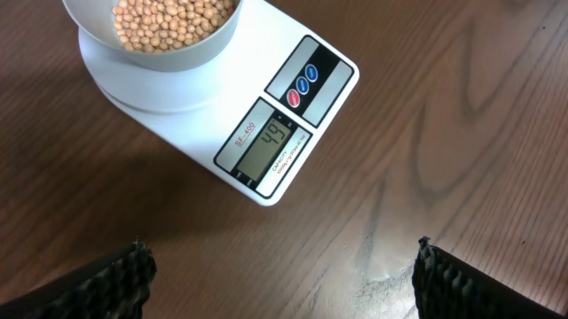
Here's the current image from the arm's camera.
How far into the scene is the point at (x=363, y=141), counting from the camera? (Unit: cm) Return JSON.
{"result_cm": 26.2}
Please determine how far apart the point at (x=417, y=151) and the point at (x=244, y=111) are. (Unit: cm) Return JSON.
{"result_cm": 16.1}
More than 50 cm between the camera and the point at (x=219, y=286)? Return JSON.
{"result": false}
